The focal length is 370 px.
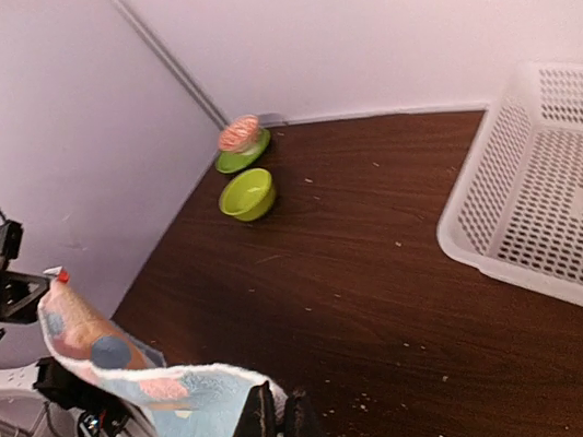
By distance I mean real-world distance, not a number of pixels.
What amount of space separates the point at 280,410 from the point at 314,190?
23.71 inches

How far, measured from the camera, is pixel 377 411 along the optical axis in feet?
1.262

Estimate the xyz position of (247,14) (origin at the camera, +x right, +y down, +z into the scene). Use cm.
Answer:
(-8.7, -42.0, 68.2)

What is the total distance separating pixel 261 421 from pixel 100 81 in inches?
35.57

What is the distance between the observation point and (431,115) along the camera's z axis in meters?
0.636

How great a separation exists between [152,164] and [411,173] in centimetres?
64.1

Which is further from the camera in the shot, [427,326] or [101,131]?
[101,131]

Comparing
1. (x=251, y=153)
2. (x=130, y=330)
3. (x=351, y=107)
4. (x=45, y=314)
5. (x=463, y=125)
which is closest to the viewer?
(x=45, y=314)

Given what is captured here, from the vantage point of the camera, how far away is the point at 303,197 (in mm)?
682

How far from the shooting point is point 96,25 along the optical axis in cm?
73.0

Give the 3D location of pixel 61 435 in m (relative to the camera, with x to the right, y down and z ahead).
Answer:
(-0.489, 0.480, 0.602)

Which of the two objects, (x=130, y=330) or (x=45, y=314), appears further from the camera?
(x=130, y=330)

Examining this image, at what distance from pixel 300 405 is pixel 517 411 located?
0.358 m

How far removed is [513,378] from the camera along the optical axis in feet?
1.067

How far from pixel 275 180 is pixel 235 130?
193 millimetres

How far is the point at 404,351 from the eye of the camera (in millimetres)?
416

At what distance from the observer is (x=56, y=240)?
0.720 metres

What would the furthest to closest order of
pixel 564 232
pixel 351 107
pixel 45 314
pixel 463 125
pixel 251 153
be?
pixel 251 153
pixel 351 107
pixel 463 125
pixel 564 232
pixel 45 314

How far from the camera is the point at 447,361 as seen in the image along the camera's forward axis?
1.247 ft

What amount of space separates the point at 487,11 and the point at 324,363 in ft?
1.854

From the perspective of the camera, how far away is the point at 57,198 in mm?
715

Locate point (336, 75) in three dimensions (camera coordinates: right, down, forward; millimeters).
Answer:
(94, -292, 721)
